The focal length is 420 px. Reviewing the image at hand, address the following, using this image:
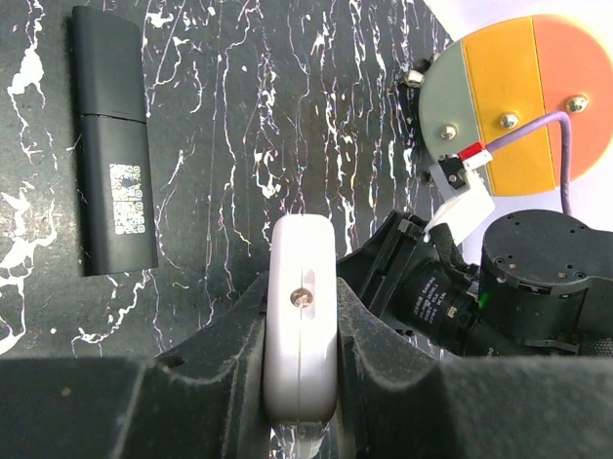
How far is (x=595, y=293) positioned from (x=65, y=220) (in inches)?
11.08

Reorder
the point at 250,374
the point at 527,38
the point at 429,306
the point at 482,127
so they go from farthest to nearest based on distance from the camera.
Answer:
1. the point at 482,127
2. the point at 527,38
3. the point at 429,306
4. the point at 250,374

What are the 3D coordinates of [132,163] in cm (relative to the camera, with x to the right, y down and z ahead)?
(-10.4, -4.0, 25.2)

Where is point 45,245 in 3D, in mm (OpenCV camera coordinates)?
(-139, 8, 224)

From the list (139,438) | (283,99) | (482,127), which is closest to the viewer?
(139,438)

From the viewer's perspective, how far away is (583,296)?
8.35 inches

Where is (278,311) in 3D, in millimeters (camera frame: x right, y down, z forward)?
(-7, 20, 104)

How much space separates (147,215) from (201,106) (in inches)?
4.01

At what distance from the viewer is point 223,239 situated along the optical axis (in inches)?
12.74

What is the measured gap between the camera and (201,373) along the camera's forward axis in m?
0.068

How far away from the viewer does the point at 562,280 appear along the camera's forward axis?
203mm

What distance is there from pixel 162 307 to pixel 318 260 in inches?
7.86

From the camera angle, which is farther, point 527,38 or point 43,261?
point 527,38

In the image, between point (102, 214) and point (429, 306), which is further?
point (429, 306)

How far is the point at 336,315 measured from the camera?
0.104 meters

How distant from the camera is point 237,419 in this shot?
2.89 inches

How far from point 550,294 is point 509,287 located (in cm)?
1.9

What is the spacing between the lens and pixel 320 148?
1.427 feet

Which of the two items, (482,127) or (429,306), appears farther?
(482,127)

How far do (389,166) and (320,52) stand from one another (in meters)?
0.181

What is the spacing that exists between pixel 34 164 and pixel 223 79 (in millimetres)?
159

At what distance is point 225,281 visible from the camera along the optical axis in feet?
1.061

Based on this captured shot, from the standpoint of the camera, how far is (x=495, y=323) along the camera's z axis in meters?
0.250
